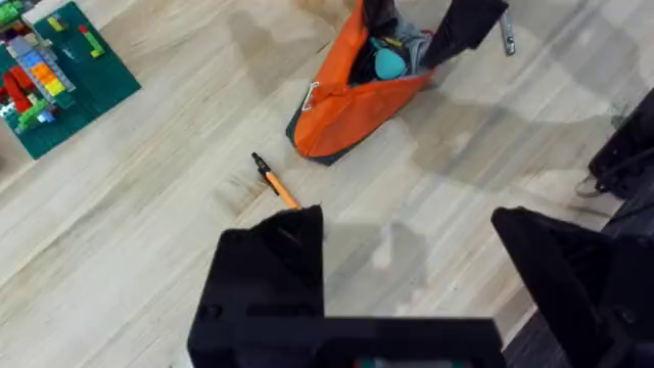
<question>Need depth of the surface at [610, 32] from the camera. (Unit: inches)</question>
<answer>22.0 in.</answer>
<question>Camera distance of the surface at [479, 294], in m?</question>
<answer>0.479 m.</answer>
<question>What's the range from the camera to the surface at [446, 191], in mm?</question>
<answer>500 mm.</answer>
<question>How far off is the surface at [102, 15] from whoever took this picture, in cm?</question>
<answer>51.1 cm.</answer>
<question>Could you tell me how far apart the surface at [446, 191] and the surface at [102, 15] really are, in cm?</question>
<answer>52.7 cm.</answer>
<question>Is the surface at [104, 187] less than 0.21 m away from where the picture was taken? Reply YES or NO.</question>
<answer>NO.</answer>
